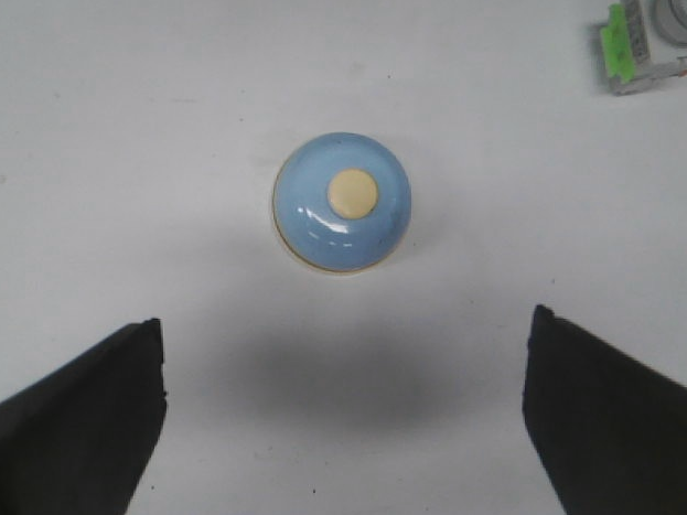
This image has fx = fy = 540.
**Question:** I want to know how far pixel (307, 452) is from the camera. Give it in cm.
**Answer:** Approximately 24.5 centimetres.

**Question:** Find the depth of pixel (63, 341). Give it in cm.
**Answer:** About 23.6 centimetres.

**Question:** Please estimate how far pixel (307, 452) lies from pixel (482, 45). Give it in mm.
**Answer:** The distance is about 211 millimetres.

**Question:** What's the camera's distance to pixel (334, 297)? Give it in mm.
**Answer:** 251 millimetres, roughly.

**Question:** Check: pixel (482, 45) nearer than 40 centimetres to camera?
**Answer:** Yes

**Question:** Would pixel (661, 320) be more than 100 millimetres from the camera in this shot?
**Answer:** Yes

